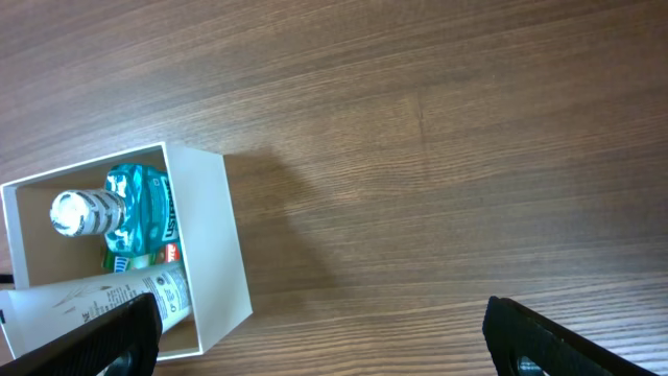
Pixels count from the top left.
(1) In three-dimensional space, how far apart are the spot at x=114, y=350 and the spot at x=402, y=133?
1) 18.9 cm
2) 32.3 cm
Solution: 2
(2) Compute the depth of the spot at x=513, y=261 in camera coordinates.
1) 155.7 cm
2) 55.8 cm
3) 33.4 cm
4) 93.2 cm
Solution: 3
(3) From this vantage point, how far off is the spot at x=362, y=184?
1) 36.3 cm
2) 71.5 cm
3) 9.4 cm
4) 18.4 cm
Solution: 1
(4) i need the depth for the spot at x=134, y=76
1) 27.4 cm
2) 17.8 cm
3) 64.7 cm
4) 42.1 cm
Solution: 4
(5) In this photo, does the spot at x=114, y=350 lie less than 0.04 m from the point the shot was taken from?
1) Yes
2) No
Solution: 2
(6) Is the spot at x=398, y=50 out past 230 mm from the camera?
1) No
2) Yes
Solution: 2
